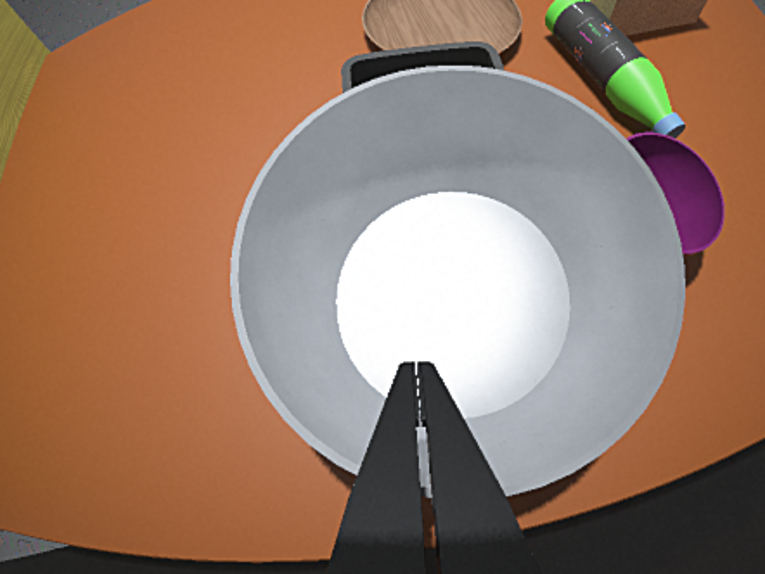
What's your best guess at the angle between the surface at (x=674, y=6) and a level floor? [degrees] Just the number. 90
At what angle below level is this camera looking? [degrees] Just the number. 72
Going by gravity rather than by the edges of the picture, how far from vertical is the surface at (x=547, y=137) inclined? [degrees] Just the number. 10
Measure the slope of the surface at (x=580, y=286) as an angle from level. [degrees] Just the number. 57
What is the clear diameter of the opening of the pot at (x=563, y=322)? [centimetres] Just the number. 22.9
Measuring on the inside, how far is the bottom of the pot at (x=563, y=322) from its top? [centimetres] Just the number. 10.2
